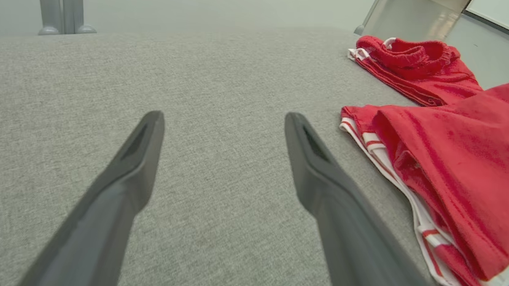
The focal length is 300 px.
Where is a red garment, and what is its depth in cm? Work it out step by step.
Position in the image: (421, 68)
Endpoints: (364, 68), (474, 76)
Span in the image = sqrt((474 - 364)^2 + (76 - 68)^2) = 110 px
Physical span ≈ 16.2 cm
Distance = focal length * physical span / span in the image = 300 * 16.2 / 110 = 44.2 cm
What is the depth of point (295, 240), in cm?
18.1
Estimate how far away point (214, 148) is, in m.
0.223
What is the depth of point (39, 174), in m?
0.174
